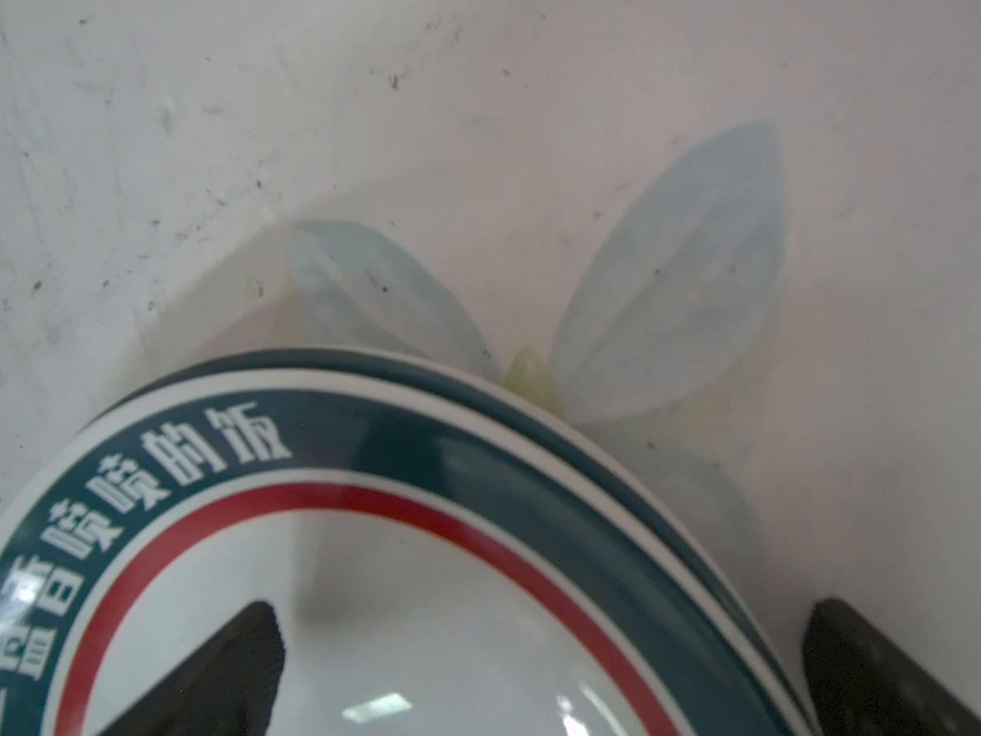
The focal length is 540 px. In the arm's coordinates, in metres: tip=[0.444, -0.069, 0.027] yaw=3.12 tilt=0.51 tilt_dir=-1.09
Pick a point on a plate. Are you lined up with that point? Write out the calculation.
Plate: pixel (512, 624)
Going straight down, the gripper lands at: (536, 632)
Offset right in the picture ≈ -0.003 m
Offset up in the picture ≈ 0.002 m
Picture right, in the arm's axes = (cos(yaw), sin(yaw)) = (cos(3.12), sin(3.12)) = (-1.000, 0.022)
Picture up, in the arm's axes = (-sin(yaw), cos(yaw)) = (-0.022, -1.000)
Move = offset right · picture right + offset up · picture up = -0.003 · (-1.000, 0.022) + 0.002 · (-0.022, -1.000) = (0.003, -0.002) m
Target = tip + move = (0.444, -0.069) + (0.003, -0.002) = (0.447, -0.071) m
Length of the move = √(0.003² + (-0.002)²) = 0.004 m
Lined up (within 0.02 m)? 0.004 < 0.02, so yes
